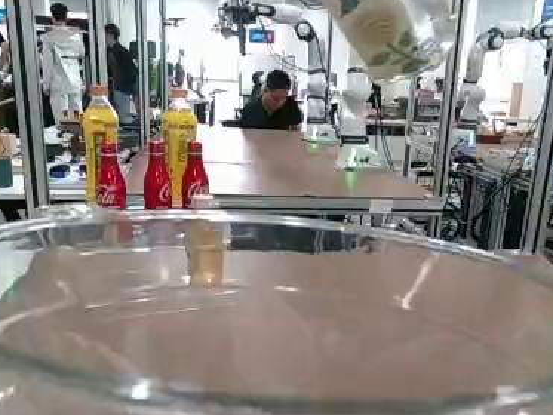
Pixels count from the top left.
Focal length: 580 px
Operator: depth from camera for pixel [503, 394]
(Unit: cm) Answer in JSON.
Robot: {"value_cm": 8.1}
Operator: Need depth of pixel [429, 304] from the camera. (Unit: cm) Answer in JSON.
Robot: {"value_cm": 18.9}
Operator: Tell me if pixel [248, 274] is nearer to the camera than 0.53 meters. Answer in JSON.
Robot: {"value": true}
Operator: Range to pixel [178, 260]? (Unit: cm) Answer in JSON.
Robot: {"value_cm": 21.0}
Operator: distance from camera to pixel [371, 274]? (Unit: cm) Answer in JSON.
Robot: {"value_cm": 20.6}
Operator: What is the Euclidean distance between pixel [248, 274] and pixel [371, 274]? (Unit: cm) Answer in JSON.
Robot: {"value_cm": 4.6}
